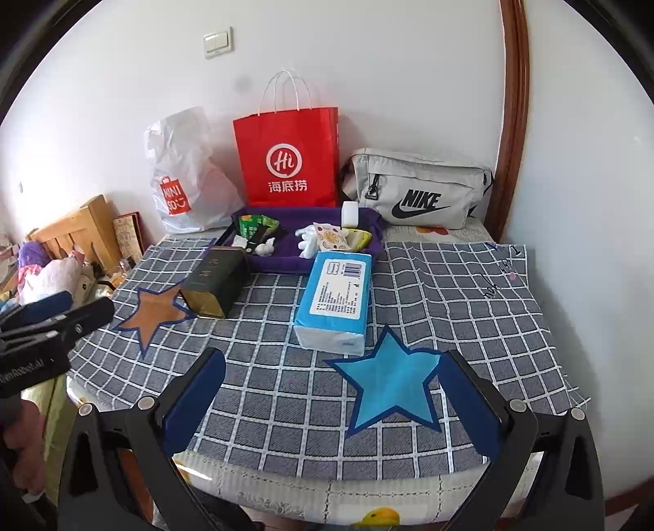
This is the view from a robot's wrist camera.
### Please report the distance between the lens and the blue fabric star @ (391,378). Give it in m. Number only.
0.30

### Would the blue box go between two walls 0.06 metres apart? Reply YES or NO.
NO

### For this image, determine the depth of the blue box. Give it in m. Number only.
0.32

